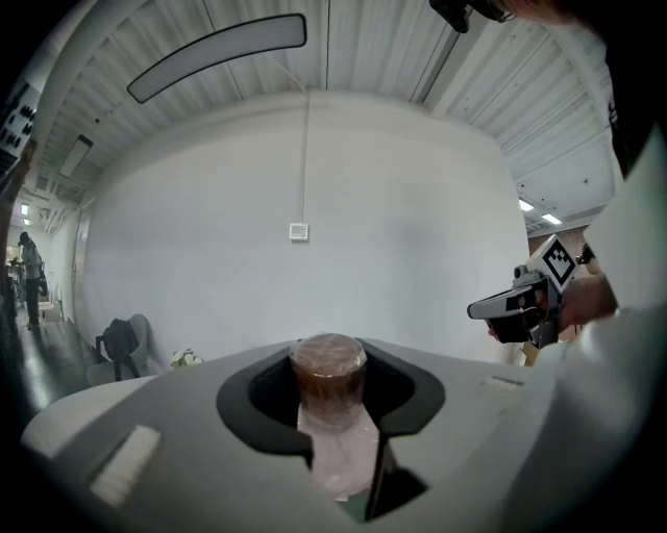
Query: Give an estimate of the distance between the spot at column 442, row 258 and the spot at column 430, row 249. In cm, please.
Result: Around 9.2 cm.
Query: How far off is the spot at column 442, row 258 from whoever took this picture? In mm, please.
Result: 782 mm, roughly.
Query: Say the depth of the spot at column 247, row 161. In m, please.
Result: I'd say 0.786 m.
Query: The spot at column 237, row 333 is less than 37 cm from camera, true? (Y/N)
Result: N
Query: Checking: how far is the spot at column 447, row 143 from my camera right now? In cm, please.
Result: Estimated at 87.5 cm.
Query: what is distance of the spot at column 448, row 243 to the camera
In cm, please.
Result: 79.3 cm.
